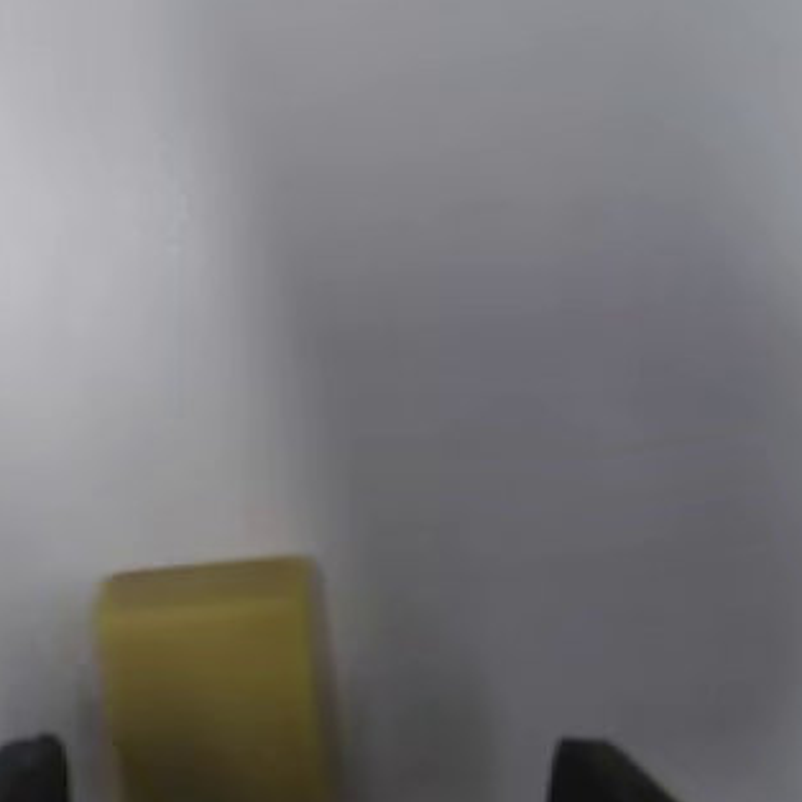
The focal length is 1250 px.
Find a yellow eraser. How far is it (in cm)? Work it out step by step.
Location: (210, 650)
Endpoints: (114, 740), (322, 720)
Apparent span = √((322 − 114)² + (740 − 720)²) = 209 px
Actual span ≈ 2.1 cm
Depth = focal length × actual span ÷ apparent span = 1250 × 2.1 ÷ 209 = 12.6 cm
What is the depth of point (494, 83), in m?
0.120
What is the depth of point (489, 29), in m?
0.119
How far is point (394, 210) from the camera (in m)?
0.124
